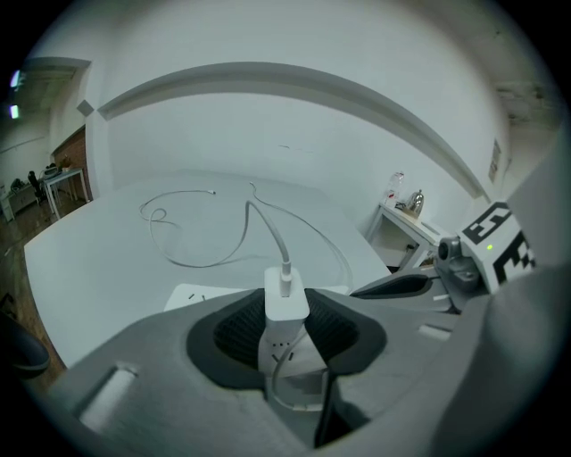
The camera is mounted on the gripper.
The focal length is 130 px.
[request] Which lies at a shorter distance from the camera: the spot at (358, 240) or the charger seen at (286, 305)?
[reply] The charger seen at (286, 305) sits closer.
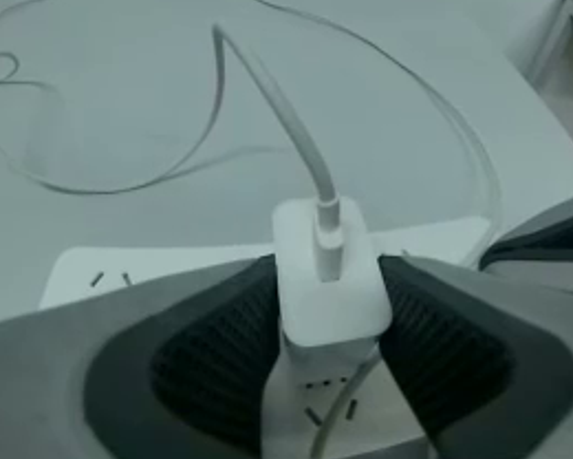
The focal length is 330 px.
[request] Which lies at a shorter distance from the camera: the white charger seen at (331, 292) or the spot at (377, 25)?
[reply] The white charger seen at (331, 292) sits closer.
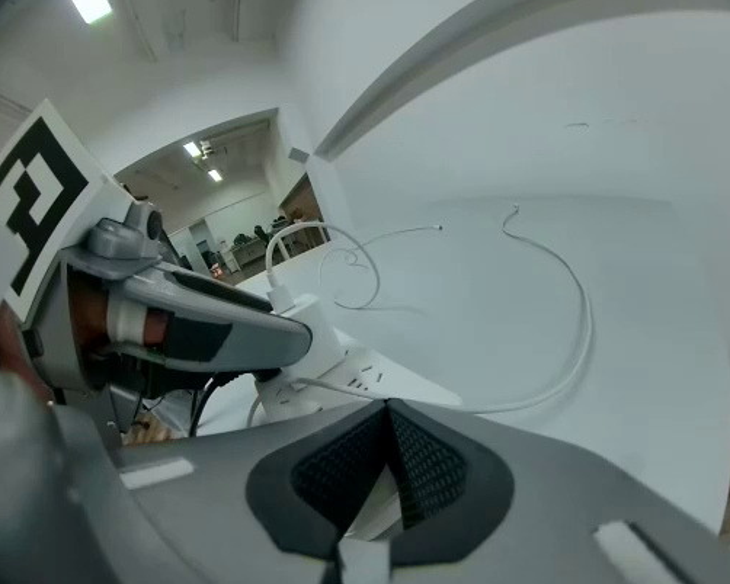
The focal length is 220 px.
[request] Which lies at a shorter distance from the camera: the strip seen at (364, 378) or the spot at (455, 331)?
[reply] The strip seen at (364, 378) sits closer.
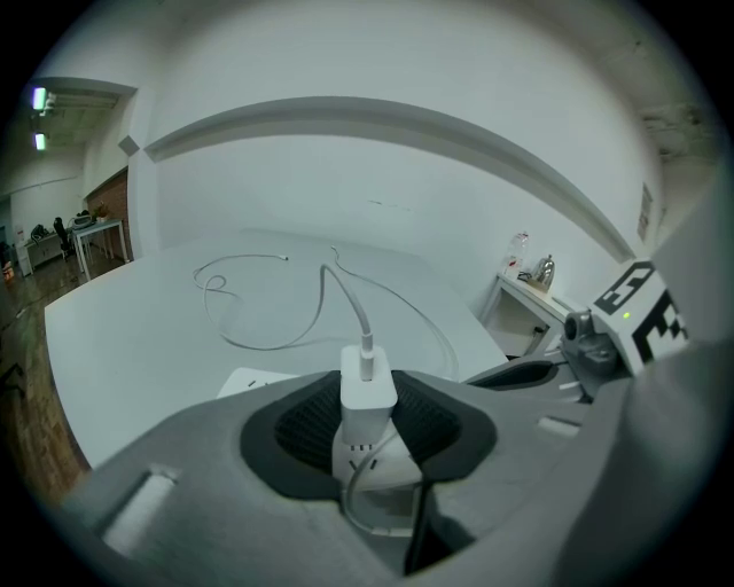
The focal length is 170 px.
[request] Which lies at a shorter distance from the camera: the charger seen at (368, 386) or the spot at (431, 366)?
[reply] The charger seen at (368, 386) sits closer.
